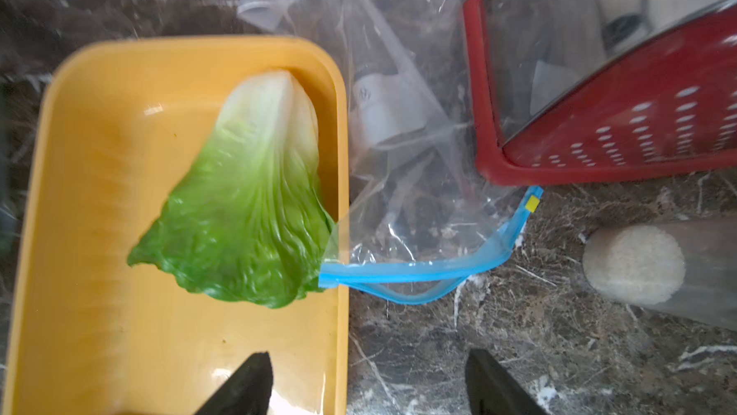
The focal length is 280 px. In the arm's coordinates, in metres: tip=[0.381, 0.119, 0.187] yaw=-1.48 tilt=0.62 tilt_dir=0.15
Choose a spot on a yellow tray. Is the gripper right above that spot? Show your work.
Yellow tray: pixel (125, 348)
Going straight down, the gripper lands at: (376, 294)
Gap right in the picture ≈ -0.241 m
Gap up in the picture ≈ -0.051 m
Picture right, in the arm's axes = (cos(yaw), sin(yaw)) = (cos(-1.48), sin(-1.48)) = (0.091, -0.996)
Picture up, in the arm's axes = (-sin(yaw), cos(yaw)) = (0.996, 0.091)
Move = gap right × picture right + gap up × picture up = -0.241 × (0.091, -0.996) + (-0.051) × (0.996, 0.091) = (-0.073, 0.235) m
Target = tip + move = (0.381, 0.119) + (-0.073, 0.235) = (0.308, 0.354) m
Distance to move = √((-0.073)² + 0.235²) = 0.246 m
Lined up (within 0.02 m)? 0.246 ≥ 0.02, so no
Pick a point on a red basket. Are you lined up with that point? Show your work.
Red basket: pixel (668, 114)
Going straight down, the gripper lands at: (376, 294)
Gap right in the picture ≈ 0.152 m
Gap up in the picture ≈ 0.104 m
Picture right, in the arm's axes = (cos(yaw), sin(yaw)) = (cos(-1.48), sin(-1.48)) = (0.091, -0.996)
Picture up, in the arm's axes = (-sin(yaw), cos(yaw)) = (0.996, 0.091)
Move = gap right × picture right + gap up × picture up = 0.152 × (0.091, -0.996) + 0.104 × (0.996, 0.091) = (0.117, -0.142) m
Target = tip + move = (0.381, 0.119) + (0.117, -0.142) = (0.498, -0.023) m
Distance to move = √(0.117² + (-0.142)²) = 0.184 m
Lined up (within 0.02 m)? 0.184 ≥ 0.02, so no
